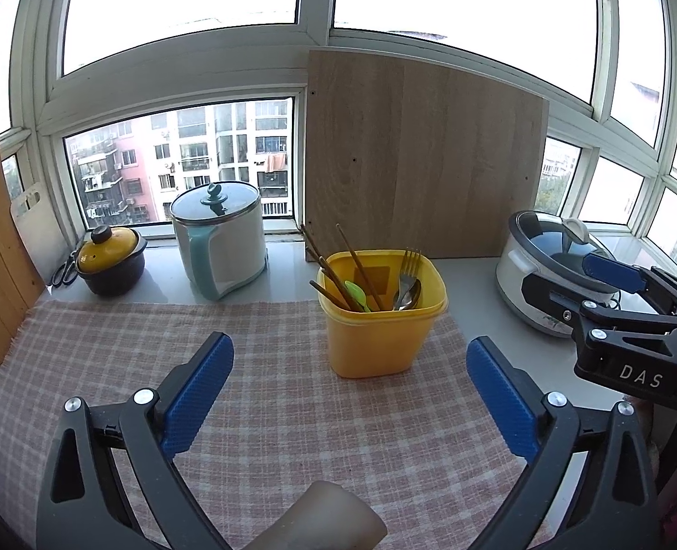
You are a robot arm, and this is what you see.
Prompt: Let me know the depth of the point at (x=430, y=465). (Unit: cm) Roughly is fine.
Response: 27 cm

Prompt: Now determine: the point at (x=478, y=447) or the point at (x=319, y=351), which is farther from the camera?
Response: the point at (x=319, y=351)

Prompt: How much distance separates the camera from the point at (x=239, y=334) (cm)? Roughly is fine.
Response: 43 cm

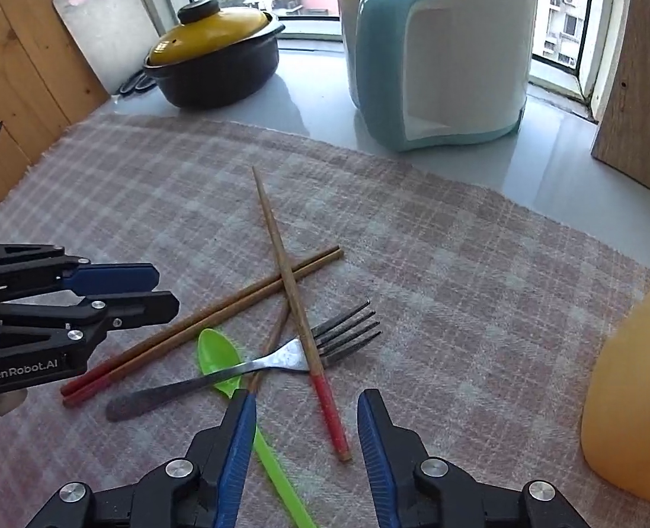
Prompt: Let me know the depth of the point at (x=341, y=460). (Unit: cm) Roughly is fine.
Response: 16 cm

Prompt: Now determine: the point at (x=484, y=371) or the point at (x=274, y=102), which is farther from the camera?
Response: the point at (x=274, y=102)

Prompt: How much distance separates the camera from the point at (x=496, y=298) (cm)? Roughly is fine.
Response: 20 cm

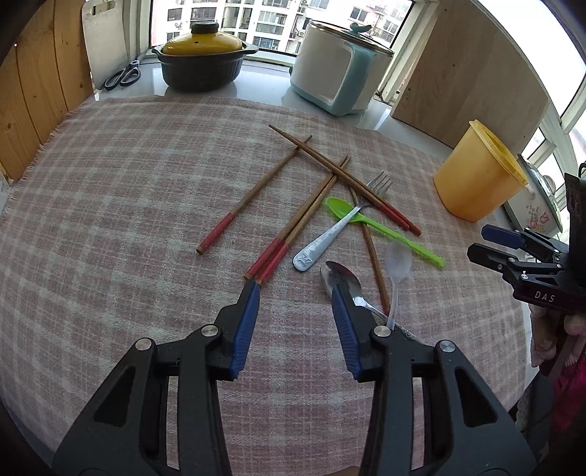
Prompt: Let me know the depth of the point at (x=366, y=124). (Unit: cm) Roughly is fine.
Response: 38 cm

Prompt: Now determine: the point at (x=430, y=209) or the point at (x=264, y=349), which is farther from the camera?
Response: the point at (x=430, y=209)

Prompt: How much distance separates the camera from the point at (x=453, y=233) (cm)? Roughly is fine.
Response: 29 cm

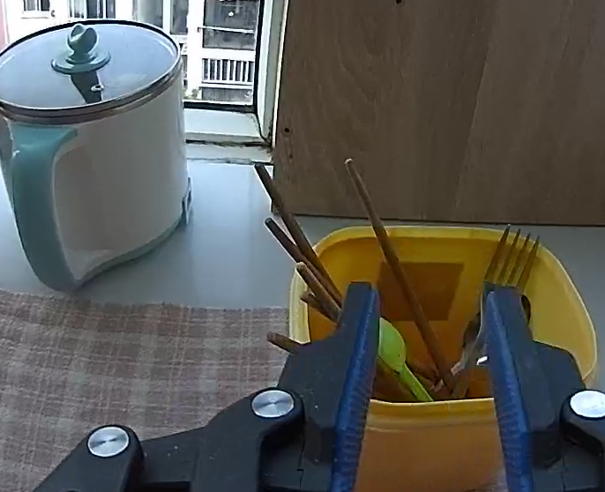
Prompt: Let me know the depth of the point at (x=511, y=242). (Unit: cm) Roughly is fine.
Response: 29 cm

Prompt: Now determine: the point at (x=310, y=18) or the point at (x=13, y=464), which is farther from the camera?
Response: the point at (x=310, y=18)

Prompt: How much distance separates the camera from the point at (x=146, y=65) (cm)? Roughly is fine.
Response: 39 cm

